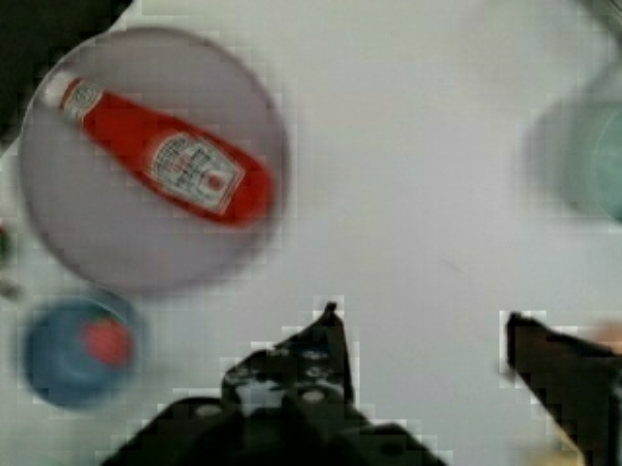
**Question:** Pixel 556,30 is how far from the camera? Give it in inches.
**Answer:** 22.4

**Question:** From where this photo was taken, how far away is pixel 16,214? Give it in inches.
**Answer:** 22.3

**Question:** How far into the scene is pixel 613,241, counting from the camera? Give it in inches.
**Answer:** 22.6

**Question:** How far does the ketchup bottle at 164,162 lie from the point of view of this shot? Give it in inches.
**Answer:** 20.3

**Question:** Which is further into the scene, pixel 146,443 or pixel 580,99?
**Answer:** pixel 580,99

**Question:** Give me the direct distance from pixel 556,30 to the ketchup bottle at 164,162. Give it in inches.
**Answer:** 15.3

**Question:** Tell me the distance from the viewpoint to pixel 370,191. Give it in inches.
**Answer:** 22.5

